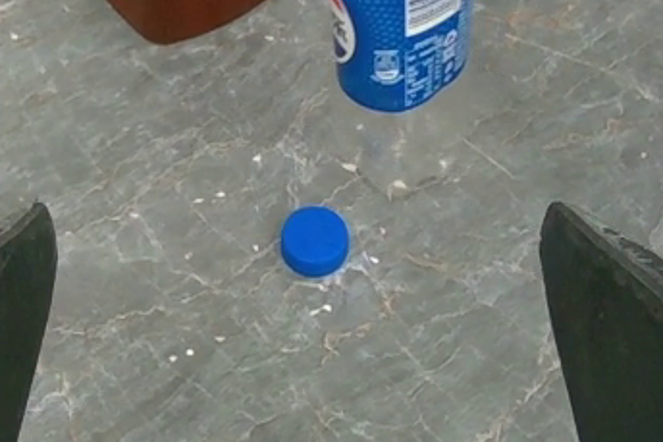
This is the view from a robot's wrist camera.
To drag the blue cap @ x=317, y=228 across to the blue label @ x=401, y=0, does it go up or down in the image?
up
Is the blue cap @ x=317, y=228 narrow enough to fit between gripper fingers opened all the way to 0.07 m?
yep
